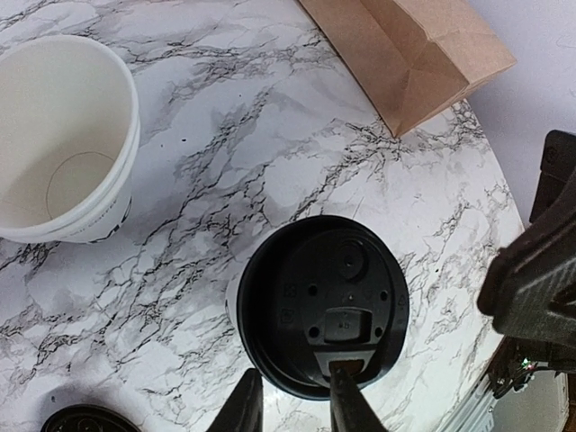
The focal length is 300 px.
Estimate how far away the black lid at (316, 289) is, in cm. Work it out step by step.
True span ≈ 6.3 cm
Opposite edges: (294, 223), (340, 361)
Span in the image = √((340 − 294)² + (361 − 223)²) = 145 px
Depth = focal length × true span / span in the image = 300 × 6.3 / 145 = 13.0 cm
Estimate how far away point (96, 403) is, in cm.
16.3
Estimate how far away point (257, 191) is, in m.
0.251
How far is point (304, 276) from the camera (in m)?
0.120
